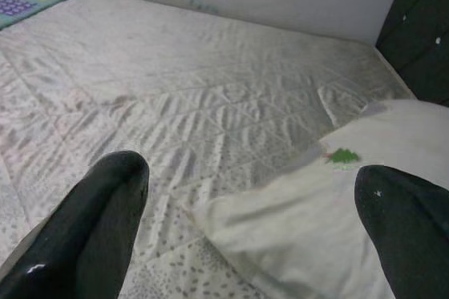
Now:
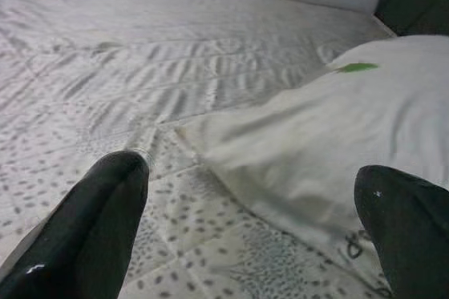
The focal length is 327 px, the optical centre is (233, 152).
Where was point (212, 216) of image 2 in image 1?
[217, 287]
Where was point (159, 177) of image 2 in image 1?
[172, 248]
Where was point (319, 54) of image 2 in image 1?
[319, 97]
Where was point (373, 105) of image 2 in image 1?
[352, 206]
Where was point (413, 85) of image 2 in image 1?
hidden
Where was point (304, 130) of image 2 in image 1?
[294, 224]
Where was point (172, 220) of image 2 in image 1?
[184, 293]
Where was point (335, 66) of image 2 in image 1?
[326, 149]
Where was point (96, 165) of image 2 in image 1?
on the gripper
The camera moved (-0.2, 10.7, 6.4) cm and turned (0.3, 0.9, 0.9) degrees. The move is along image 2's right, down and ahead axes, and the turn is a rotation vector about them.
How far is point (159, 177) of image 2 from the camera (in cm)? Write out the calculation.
In image 1: (172, 248)
Lens distortion: small
With the camera's turn undone = (172, 248) rotated by (-0.3, -0.9, -0.9) degrees = (168, 251)
Parallax in y = 251 - 177 = 74 px
Pixels from centre = 251 - 152 = 99 px
Depth = (focal length * move down - pixels from centre * move ahead) / parallax = (327 * 10.7 - 99 * 6.4) / 74 = (3498.9 - 633.6) / 74 = 2865.3 / 74 = 38.7 cm
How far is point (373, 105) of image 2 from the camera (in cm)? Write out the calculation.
In image 1: (352, 206)
Lens distortion: small
With the camera's turn undone = (352, 206) rotated by (-0.3, -0.9, -0.9) degrees = (347, 206)
Parallax in y = 206 - 105 = 101 px
Pixels from centre = 206 - 152 = 54 px
Depth = (focal length * move down - pixels from centre * move ahead) / parallax = (327 * 10.7 - 54 * 6.4) / 101 = (3498.9 - 345.6) / 101 = 3153.3 / 101 = 31.2 cm
